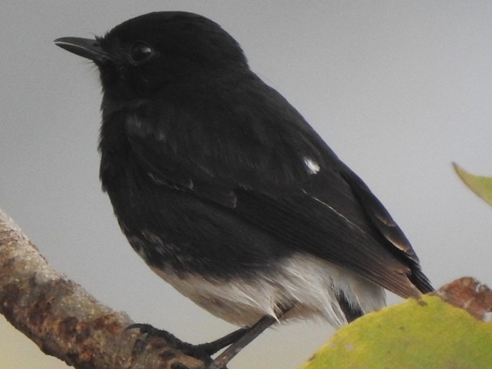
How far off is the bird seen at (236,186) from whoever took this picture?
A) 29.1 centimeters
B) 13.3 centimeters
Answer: A
